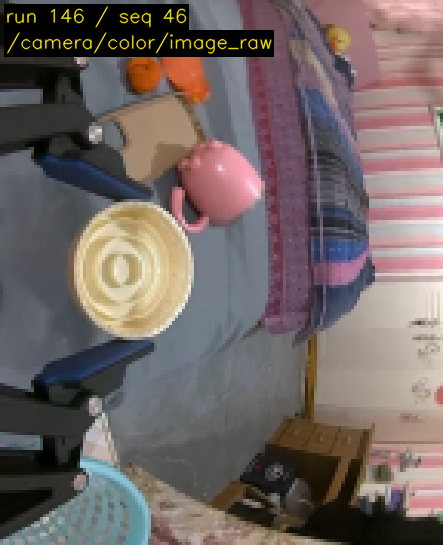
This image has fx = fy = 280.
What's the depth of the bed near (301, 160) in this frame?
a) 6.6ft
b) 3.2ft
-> b)
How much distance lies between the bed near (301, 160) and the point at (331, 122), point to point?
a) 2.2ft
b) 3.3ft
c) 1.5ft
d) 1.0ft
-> d)
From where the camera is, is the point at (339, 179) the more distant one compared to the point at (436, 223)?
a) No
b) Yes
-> a)
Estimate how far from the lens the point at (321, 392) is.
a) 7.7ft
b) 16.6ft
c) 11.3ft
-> a)
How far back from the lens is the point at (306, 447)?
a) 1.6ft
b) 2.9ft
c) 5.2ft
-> c)
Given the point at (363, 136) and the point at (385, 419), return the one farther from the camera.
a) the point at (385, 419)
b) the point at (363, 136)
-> b)
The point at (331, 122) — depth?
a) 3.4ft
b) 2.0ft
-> a)
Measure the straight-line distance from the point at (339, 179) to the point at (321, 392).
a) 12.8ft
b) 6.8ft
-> b)
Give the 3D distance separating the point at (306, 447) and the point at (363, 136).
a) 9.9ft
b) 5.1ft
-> a)
